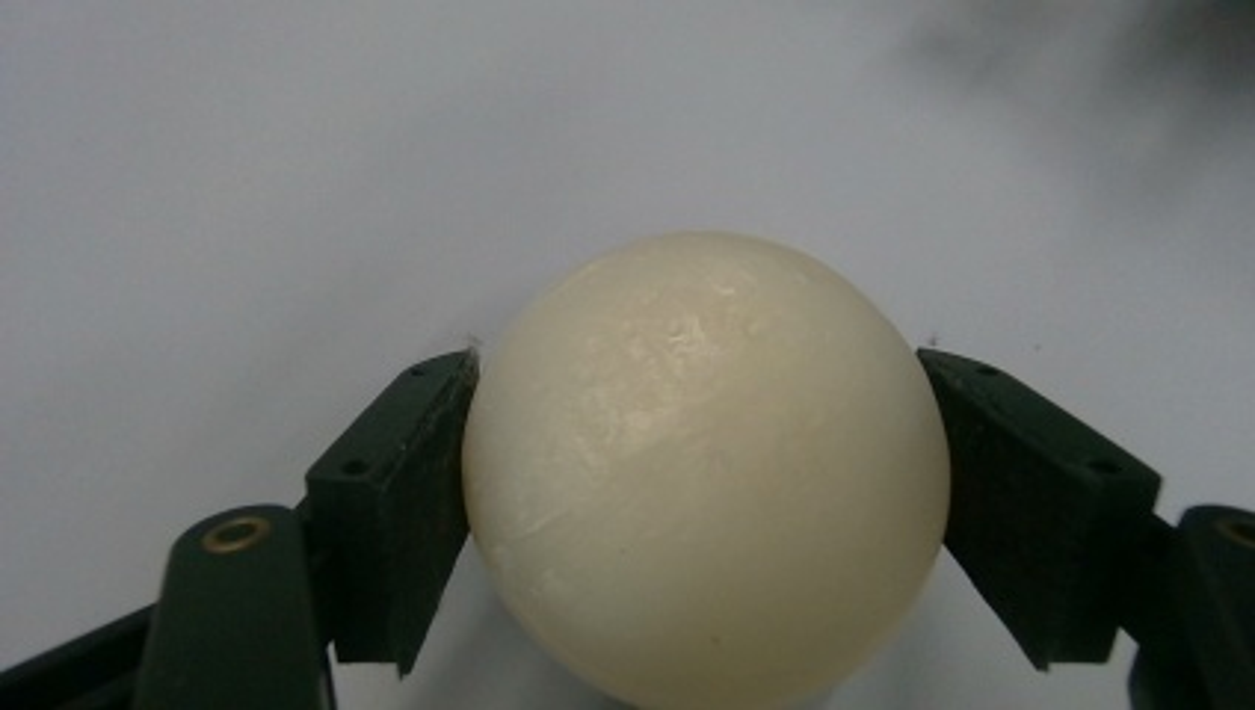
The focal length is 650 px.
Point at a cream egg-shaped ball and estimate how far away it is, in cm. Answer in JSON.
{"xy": [708, 462], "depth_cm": 7.2}
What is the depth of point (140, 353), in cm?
13.2
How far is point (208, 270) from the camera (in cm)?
14.1
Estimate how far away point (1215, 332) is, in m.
0.139
